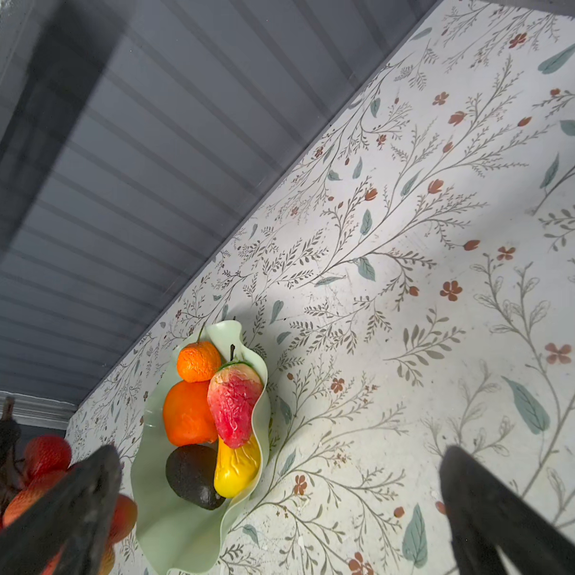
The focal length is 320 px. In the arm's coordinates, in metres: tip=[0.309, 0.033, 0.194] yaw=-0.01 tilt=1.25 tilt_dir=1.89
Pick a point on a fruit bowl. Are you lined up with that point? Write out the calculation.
Fruit bowl: at (180, 532)
Where the gripper would land if it went straight down: (481, 502)
Offset right in the picture ~ -0.277 m
Offset up in the picture ~ -0.009 m
Picture right, in the arm's axes = (cos(yaw), sin(yaw)) = (cos(-0.01), sin(-0.01)) = (1.000, -0.010)
Picture up, in the arm's axes = (-sin(yaw), cos(yaw)) = (0.010, 1.000)
Move = offset right * picture right + offset up * picture up = -0.277 * (1.000, -0.010) + (-0.009) * (0.010, 1.000) = (-0.277, -0.006) m
Target = tip + move = (0.309, 0.033) + (-0.277, -0.006) = (0.032, 0.027) m
Distance to move = sqrt((-0.277)**2 + (-0.006)**2) = 0.277 m
Lined up (within 0.02 m)? 0.277 >= 0.02, so no
